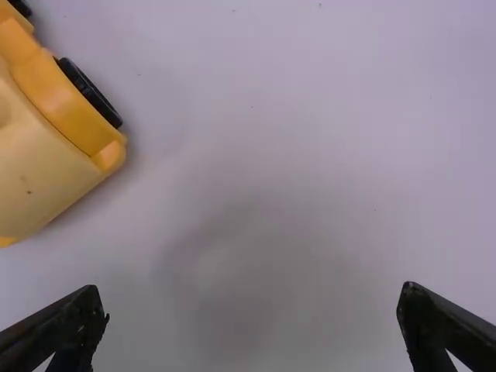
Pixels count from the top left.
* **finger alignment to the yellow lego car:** Left by 51 mm and up by 48 mm
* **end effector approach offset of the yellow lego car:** 8 mm
